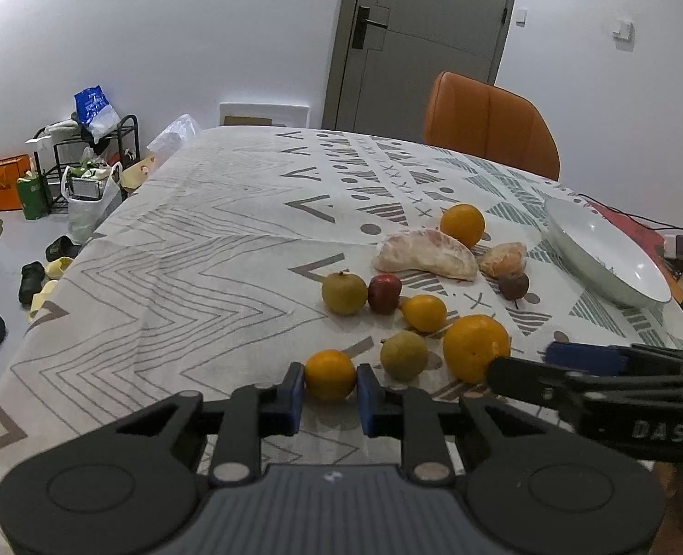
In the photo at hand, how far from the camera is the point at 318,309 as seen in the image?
0.211 meters

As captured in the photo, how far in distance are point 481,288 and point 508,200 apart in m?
0.247

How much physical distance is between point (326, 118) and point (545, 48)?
1196mm

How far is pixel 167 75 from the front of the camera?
1.372 metres

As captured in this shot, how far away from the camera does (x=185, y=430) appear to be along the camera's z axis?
7.2 cm

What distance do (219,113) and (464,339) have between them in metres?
1.758

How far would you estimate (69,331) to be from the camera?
0.518ft

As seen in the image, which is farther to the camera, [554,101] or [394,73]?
[394,73]

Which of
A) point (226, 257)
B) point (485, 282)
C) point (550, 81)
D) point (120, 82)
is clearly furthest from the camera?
point (120, 82)

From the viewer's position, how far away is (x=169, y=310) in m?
0.188

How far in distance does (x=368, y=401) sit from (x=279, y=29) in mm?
1786

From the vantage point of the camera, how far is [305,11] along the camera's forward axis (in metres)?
1.291

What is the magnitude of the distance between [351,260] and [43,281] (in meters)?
1.559

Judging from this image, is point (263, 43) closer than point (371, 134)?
Yes

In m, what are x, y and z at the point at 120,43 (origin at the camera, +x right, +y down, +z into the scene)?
(-1.137, -1.241, 1.187)

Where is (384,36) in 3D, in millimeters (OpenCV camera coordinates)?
(224, -1218, 1407)

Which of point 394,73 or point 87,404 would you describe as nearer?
point 87,404

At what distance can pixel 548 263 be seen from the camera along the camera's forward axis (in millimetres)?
317

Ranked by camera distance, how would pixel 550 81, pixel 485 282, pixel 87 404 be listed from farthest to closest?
pixel 550 81 > pixel 485 282 > pixel 87 404

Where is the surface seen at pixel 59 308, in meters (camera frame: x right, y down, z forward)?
(-0.185, 0.018, 0.167)

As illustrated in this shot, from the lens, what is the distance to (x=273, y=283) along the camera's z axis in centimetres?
22.3

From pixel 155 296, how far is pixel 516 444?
208 millimetres

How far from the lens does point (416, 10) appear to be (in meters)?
1.317
